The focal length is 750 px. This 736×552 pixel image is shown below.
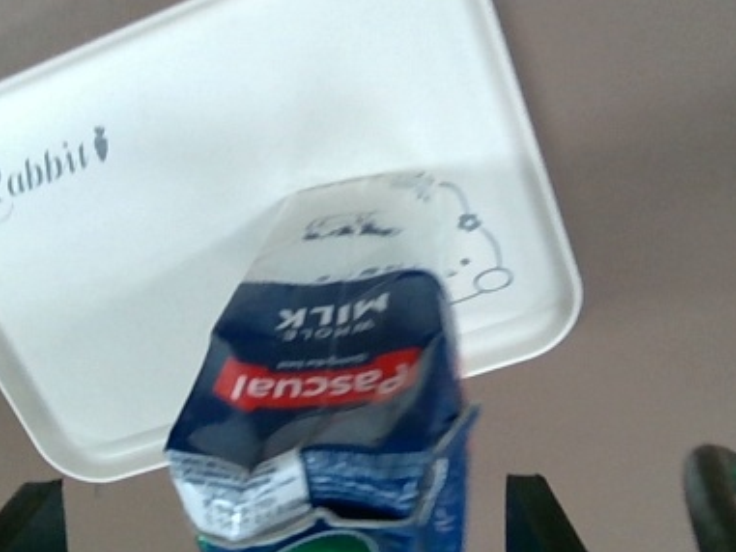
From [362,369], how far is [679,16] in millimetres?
232

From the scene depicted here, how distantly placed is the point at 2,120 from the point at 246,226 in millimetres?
130

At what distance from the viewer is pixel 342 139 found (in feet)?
1.144

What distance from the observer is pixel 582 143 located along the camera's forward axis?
0.349m

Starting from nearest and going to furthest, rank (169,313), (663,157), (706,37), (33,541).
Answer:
1. (33,541)
2. (706,37)
3. (663,157)
4. (169,313)

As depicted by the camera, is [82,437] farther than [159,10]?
Yes

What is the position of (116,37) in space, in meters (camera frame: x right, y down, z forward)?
(-0.117, -0.111, 0.335)

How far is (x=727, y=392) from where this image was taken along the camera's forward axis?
399 mm

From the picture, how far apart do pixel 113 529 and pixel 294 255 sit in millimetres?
277

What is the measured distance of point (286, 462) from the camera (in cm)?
16.8

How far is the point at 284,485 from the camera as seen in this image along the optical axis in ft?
0.547

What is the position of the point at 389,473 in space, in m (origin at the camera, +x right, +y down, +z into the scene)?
(0.004, 0.043, 0.166)

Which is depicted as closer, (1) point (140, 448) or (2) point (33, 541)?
(2) point (33, 541)

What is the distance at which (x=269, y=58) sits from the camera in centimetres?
33.5

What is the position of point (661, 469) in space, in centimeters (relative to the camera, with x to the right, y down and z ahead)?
(15.9, 10.5, 42.0)

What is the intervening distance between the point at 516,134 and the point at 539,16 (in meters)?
0.053

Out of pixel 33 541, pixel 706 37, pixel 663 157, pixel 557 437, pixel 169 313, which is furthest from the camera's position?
pixel 557 437

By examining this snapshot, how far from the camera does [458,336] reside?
15.22 inches

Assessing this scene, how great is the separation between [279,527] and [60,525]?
1.76 inches

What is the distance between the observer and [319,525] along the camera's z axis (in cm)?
16.8

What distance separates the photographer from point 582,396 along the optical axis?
1.325ft

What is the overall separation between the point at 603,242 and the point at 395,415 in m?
0.223

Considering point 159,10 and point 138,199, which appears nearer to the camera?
point 159,10
